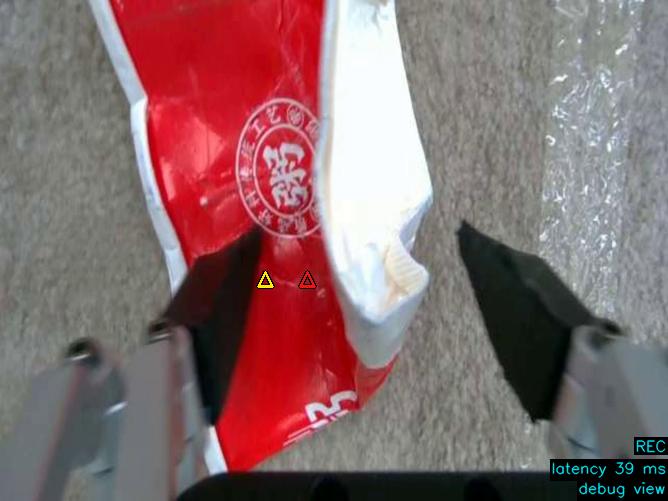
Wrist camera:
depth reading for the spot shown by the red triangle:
4.9in
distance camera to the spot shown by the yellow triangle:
4.8in
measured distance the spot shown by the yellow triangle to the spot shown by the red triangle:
0.6in
